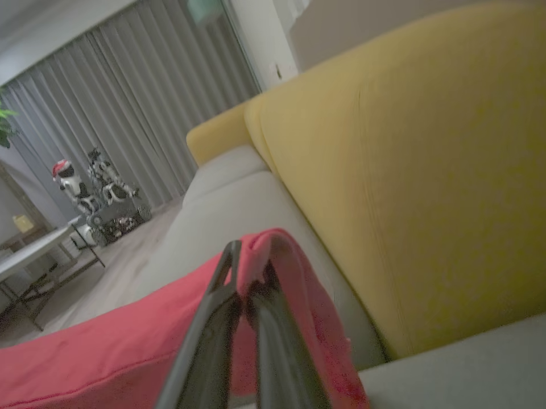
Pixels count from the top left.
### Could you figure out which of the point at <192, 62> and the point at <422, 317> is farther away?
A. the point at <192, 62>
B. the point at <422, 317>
A

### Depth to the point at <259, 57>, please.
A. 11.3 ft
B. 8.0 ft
B

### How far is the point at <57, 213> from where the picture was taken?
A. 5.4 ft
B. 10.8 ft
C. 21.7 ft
B

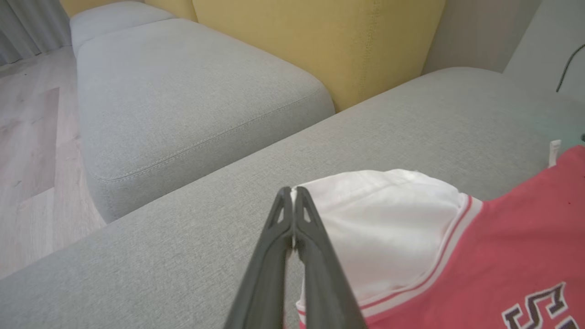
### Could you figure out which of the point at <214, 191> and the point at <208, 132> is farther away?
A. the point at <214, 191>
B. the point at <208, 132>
B

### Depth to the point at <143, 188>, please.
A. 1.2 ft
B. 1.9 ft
A

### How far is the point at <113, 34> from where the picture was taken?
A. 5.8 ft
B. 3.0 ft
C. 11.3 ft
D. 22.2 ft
B

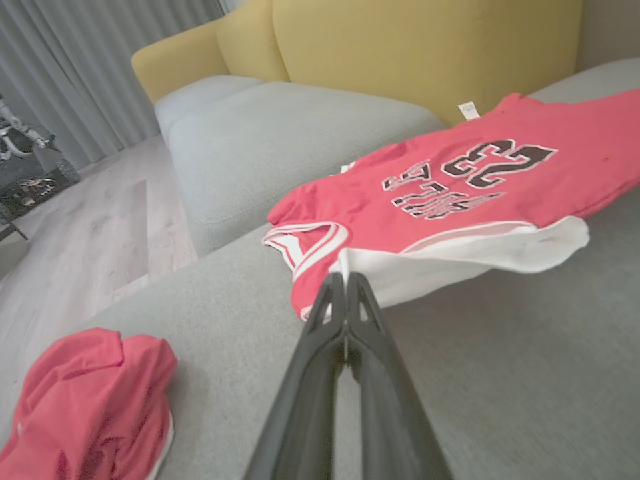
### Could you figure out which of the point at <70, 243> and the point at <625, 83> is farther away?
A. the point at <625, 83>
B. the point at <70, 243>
B

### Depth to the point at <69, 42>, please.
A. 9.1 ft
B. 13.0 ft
A

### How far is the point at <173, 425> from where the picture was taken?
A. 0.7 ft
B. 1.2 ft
A

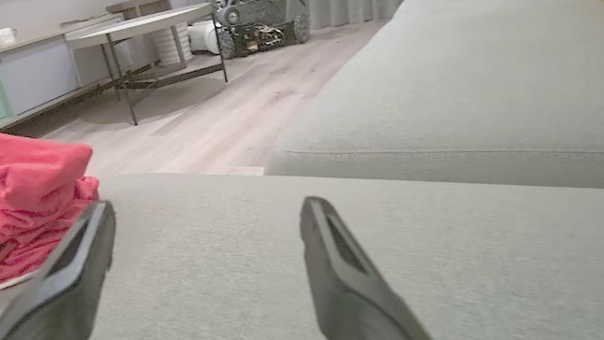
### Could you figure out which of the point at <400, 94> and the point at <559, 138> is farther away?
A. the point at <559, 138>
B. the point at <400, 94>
B

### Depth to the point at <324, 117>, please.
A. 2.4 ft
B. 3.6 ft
A

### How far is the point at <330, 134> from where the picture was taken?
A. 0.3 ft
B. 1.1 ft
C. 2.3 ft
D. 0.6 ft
C

